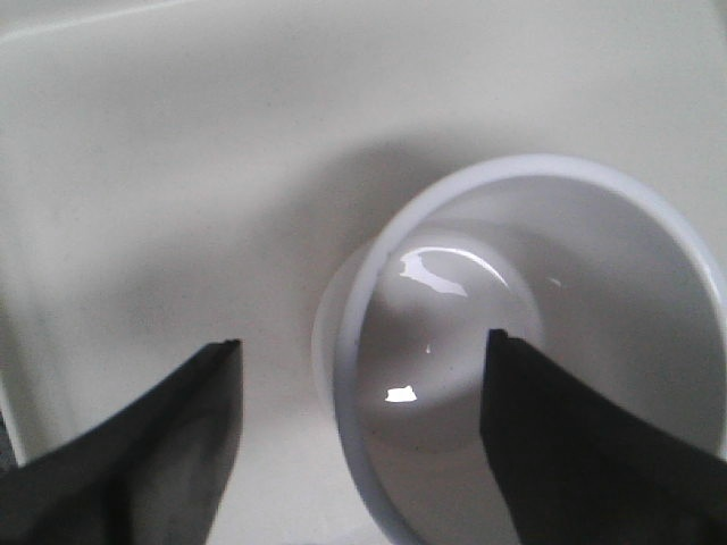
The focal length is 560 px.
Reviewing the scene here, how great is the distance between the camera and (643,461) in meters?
0.07

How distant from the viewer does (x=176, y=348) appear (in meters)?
0.18

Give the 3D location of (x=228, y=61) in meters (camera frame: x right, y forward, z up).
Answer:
(-0.048, 0.197, 0.065)

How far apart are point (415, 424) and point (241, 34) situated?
15.1 cm

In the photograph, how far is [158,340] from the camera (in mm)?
184

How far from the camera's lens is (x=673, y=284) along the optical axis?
0.14m

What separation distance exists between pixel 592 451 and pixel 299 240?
0.13 metres

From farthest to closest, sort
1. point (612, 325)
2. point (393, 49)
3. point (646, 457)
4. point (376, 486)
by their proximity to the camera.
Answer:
1. point (393, 49)
2. point (612, 325)
3. point (376, 486)
4. point (646, 457)

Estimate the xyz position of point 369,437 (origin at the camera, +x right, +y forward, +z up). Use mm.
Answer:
(2, 193, -66)

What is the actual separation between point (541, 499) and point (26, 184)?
0.571 feet

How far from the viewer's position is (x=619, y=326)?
160 mm

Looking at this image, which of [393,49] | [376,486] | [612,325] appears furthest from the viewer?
[393,49]

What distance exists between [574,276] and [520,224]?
0.02 metres

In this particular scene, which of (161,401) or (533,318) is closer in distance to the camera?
(161,401)

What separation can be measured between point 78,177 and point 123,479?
0.14 m

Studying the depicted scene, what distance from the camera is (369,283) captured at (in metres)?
0.11

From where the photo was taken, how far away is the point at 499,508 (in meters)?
0.16

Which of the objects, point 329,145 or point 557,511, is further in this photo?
point 329,145

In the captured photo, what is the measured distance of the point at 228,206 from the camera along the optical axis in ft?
0.63

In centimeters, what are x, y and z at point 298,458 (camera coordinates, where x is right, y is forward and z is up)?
(-2.2, 18.9, -7.1)

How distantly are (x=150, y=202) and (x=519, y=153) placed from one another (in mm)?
137

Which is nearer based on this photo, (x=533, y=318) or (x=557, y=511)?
(x=557, y=511)

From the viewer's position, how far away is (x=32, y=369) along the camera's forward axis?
0.570ft
